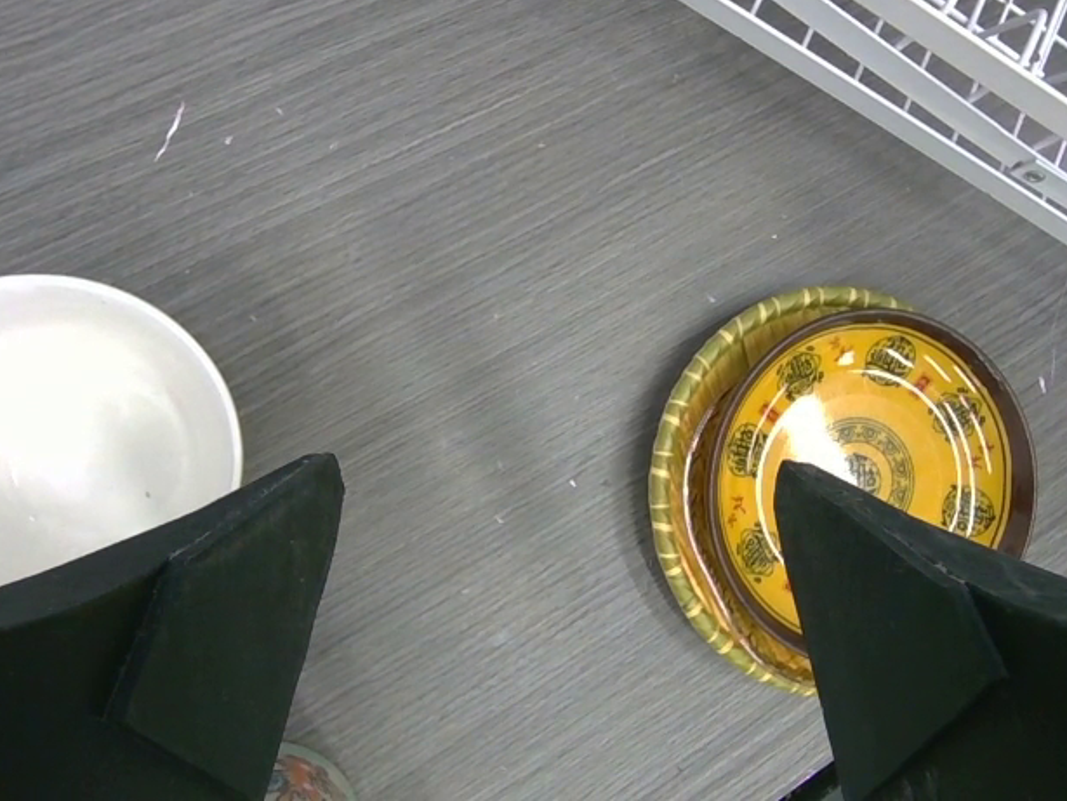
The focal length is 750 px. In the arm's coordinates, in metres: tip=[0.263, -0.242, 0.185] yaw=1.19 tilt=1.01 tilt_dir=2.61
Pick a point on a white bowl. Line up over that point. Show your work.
White bowl: at (39, 428)
Where the gripper would land: (466, 477)
Offset right in the image ≈ -0.156 m
Offset up in the image ≈ 0.017 m
Image right, in the arm's axes = (cos(yaw), sin(yaw)) = (cos(1.19), sin(1.19)) = (0.372, 0.928)
Image up, in the arm's axes = (-sin(yaw), cos(yaw)) = (-0.928, 0.372)
Move = offset right × image right + offset up × image up = -0.156 × (0.372, 0.928) + 0.017 × (-0.928, 0.372) = (-0.074, -0.138) m
Goal = tip + move = (0.263, -0.242) + (-0.074, -0.138) = (0.189, -0.380) m
Distance to move = √((-0.074)² + (-0.138)²) = 0.157 m
Lined up before moving (within 0.02 m)? 0.157 ≥ 0.02, so no
